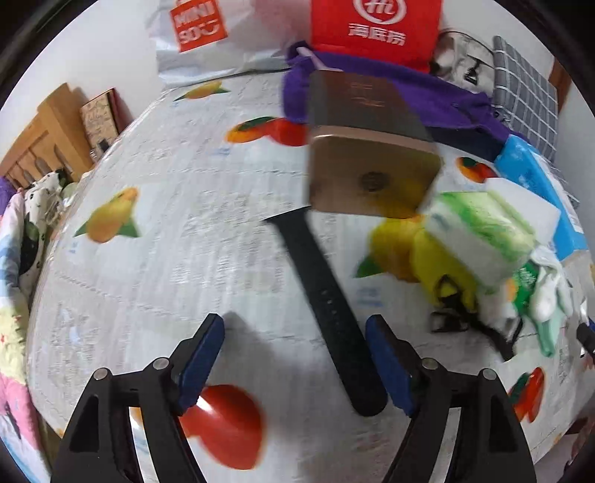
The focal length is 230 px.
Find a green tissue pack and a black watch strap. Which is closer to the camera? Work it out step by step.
Green tissue pack: pixel (480, 230), depth ~ 7.9 cm
Black watch strap: pixel (324, 305), depth ~ 12.4 cm
Comparison: 7.9 < 12.4
Answer: green tissue pack
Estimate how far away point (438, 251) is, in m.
0.12
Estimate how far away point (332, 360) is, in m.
0.11
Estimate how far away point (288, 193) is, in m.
0.16
